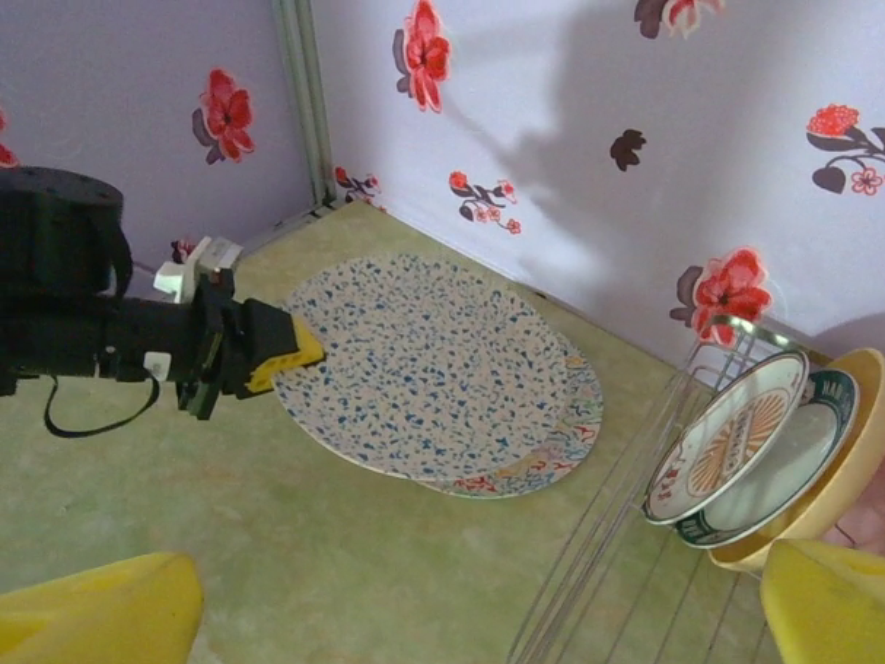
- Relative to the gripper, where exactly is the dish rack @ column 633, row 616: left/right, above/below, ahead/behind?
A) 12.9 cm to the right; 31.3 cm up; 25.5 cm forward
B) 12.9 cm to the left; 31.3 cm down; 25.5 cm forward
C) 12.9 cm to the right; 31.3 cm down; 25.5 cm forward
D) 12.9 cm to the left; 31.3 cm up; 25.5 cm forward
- C
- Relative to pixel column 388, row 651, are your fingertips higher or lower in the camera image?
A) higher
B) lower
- A
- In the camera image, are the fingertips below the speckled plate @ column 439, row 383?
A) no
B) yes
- B
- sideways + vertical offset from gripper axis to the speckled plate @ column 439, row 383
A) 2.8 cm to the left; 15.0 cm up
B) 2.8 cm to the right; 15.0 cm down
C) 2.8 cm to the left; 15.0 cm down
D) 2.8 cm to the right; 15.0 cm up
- C
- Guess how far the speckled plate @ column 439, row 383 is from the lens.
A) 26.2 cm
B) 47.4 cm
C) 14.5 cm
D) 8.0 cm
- B
